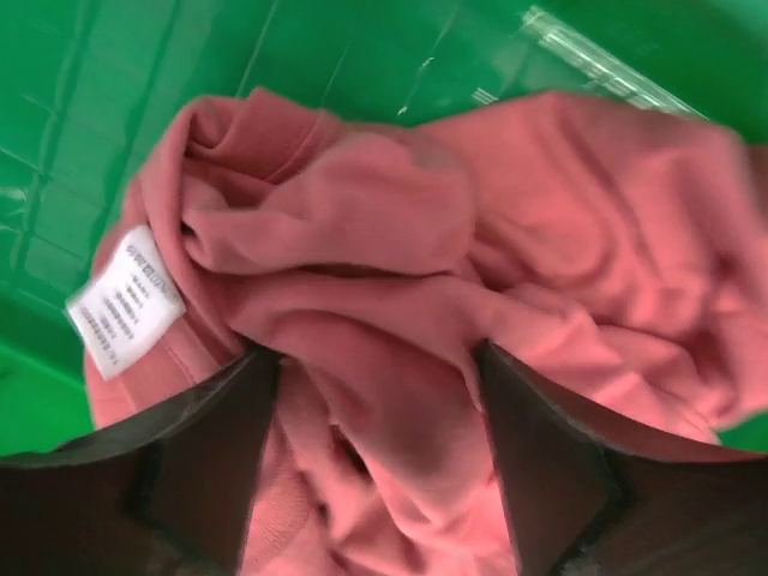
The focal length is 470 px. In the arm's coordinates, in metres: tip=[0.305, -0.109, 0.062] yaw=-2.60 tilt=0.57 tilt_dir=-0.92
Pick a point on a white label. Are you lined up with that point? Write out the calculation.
White label: at (124, 311)
Spot straight below the gripper: (375, 354)
Error right in the picture ≈ -0.076 m
Error up in the picture ≈ 0.017 m
Picture right, in the arm's axes = (cos(yaw), sin(yaw)) = (cos(-2.60), sin(-2.60)) = (-0.857, -0.516)
Picture up, in the arm's axes = (-sin(yaw), cos(yaw)) = (0.516, -0.857)
Move = error right × picture right + error up × picture up = -0.076 × (-0.857, -0.516) + 0.017 × (0.516, -0.857) = (0.074, 0.025) m
New position = tip + move = (0.305, -0.109) + (0.074, 0.025) = (0.379, -0.084) m
Length of the move = √(0.074² + 0.025²) = 0.078 m
Lined up (within 0.02 m)? 0.078 ≥ 0.02, so no
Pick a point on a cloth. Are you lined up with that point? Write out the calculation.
Cloth: at (582, 233)
Spot straight below the gripper: (375, 354)
Error right in the picture ≈ 0.072 m
Error up in the picture ≈ 0.034 m
Picture right, in the arm's axes = (cos(yaw), sin(yaw)) = (cos(-2.60), sin(-2.60)) = (-0.857, -0.516)
Picture up, in the arm's axes = (-sin(yaw), cos(yaw)) = (0.516, -0.857)
Move = error right × picture right + error up × picture up = 0.072 × (-0.857, -0.516) + 0.034 × (0.516, -0.857) = (-0.044, -0.066) m
New position = tip + move = (0.305, -0.109) + (-0.044, -0.066) = (0.261, -0.175) m
Length of the move = √((-0.044)² + (-0.066)²) = 0.079 m
Lined up (within 0.02 m)? 0.079 ≥ 0.02, so no
